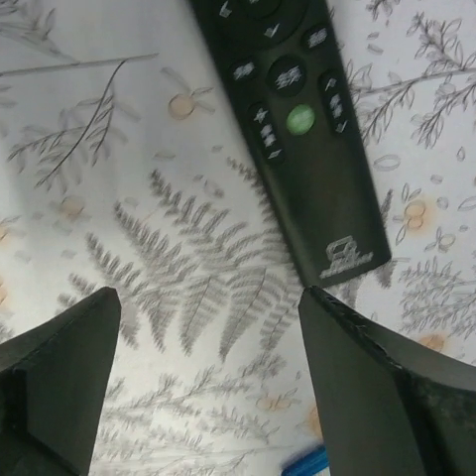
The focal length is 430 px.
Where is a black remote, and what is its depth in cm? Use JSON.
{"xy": [270, 37], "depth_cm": 13.0}
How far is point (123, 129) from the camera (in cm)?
15.3
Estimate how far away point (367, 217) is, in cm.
16.4
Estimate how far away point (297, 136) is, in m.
0.146
